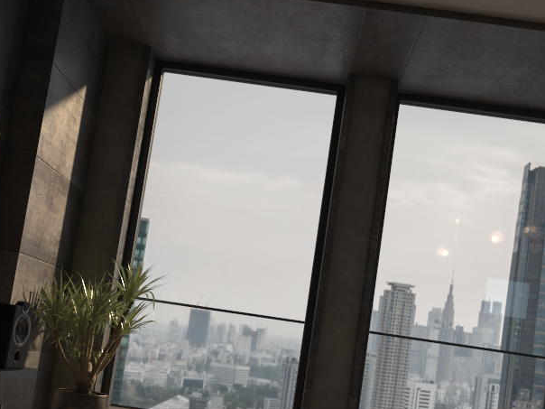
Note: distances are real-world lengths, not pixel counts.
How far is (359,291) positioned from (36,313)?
2.32 meters

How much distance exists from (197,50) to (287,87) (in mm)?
794

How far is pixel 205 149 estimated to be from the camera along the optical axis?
21.0 ft

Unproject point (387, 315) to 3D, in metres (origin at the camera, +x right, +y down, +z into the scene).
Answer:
(0.89, 0.86, 6.14)

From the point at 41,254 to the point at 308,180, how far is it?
2.18 metres

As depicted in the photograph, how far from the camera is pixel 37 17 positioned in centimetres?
505

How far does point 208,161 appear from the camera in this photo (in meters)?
6.38

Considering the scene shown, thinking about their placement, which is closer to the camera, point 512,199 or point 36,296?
point 36,296

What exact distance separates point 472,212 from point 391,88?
116 centimetres

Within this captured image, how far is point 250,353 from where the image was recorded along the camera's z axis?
6097mm

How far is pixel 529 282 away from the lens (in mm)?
6182

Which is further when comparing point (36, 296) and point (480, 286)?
point (480, 286)

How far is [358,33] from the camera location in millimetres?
5444

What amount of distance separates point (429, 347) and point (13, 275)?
3.14 m

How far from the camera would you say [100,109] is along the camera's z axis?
618 cm

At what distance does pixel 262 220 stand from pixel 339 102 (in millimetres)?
1123

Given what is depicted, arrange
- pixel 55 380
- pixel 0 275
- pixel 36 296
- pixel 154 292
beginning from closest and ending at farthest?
pixel 0 275
pixel 36 296
pixel 55 380
pixel 154 292

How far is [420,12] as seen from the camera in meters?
5.04

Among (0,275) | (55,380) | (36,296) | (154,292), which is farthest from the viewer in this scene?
(154,292)

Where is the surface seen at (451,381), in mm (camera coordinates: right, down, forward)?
(1375, 1357, 6047)

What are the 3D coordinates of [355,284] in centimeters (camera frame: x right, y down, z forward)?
(62, 60, 592)

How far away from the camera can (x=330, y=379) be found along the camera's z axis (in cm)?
579

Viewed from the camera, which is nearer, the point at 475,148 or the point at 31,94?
the point at 31,94
